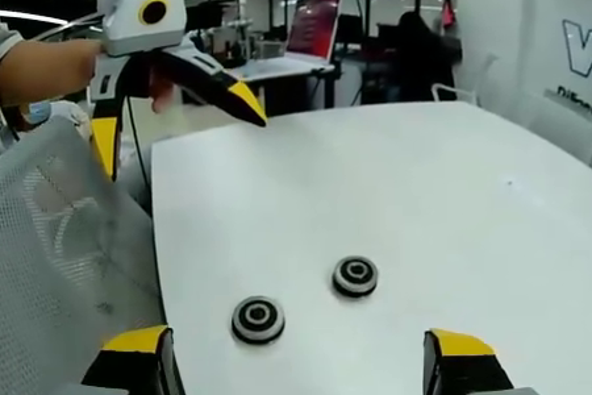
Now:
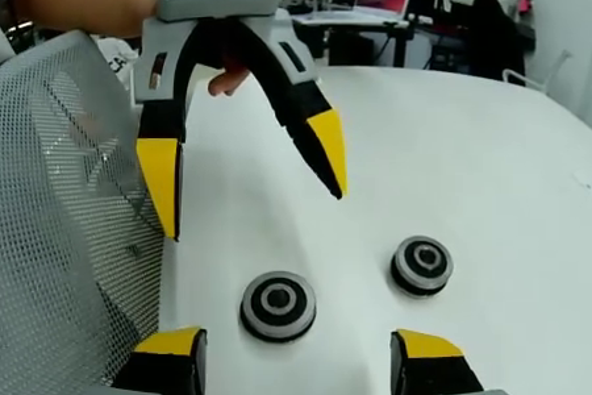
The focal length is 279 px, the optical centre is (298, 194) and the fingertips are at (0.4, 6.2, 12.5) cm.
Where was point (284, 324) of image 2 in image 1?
[264, 329]
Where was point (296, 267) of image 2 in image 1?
[265, 291]
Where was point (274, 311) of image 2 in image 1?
[255, 322]
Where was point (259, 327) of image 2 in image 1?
[247, 334]
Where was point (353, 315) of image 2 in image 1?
[311, 318]
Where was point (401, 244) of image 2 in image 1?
[337, 264]
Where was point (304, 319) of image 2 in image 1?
[277, 324]
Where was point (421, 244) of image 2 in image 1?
[352, 262]
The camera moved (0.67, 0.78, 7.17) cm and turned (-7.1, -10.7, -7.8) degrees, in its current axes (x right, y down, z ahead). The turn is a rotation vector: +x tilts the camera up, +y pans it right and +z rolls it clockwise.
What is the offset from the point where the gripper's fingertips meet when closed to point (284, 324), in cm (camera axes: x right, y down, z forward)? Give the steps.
Same point in image 1: (264, 329)
Lens distortion: too large to triangulate
Depth by eye ≈ 13.5 cm
Right of the camera ≈ -0.7 cm
Down from the camera ≈ 6.8 cm
From the fingertips = (right, down, depth) - fingertips = (-0.7, 6.8, 13.5) - (0.4, 6.2, 12.5) = (-1.1, 0.6, 1.0) cm
Between the fingers? maybe
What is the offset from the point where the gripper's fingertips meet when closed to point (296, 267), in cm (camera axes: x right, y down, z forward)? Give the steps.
Same point in image 1: (265, 291)
Lens distortion: too large to triangulate
Depth by eye ≈ 18.2 cm
Right of the camera = (x - centre x) · depth / focal length = (296 - 298) · 18.2 / 279 = -0.1 cm
Down from the camera = (y - centre y) · depth / focal length = (267 - 194) · 18.2 / 279 = 4.8 cm
From the fingertips = (right, down, depth) - fingertips = (-0.1, 4.8, 18.2) - (0.4, 6.2, 12.5) = (-0.5, -1.4, 5.7) cm
Between the fingers? no
